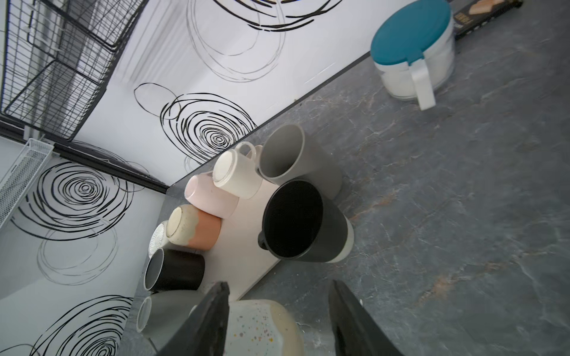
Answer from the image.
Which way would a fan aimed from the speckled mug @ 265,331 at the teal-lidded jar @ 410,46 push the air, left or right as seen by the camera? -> Right
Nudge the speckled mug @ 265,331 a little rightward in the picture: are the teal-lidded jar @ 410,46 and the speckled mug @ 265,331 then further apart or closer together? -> Closer together
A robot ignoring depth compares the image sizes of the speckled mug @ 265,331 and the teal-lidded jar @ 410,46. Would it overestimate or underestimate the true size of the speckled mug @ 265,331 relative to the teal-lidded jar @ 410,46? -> Overestimate
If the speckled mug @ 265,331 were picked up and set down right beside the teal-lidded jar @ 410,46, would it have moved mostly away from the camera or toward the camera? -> Away from the camera
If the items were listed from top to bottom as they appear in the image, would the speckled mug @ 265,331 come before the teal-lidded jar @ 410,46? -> No
